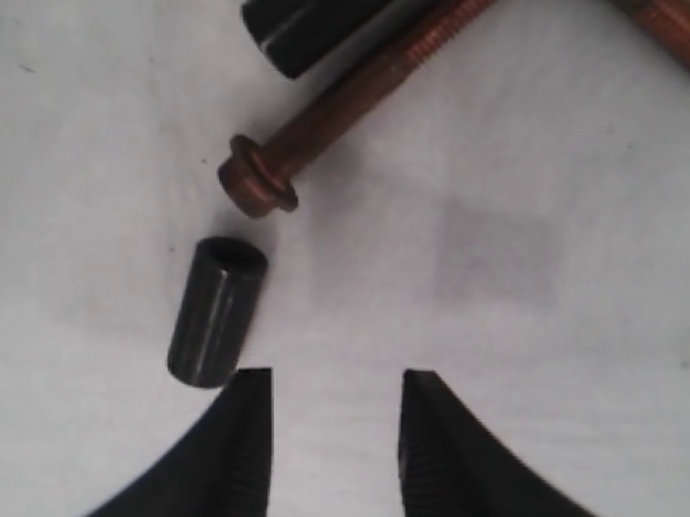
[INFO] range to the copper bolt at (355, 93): 13.1 cm
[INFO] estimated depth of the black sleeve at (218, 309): 15.0 cm
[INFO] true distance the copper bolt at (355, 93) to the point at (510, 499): 8.6 cm
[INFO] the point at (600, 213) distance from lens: 14.4 cm
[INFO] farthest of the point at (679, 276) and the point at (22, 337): the point at (22, 337)
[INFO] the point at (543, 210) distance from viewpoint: 14.6 cm
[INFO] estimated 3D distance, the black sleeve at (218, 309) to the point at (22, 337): 7.5 cm
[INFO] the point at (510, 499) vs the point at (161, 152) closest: the point at (510, 499)
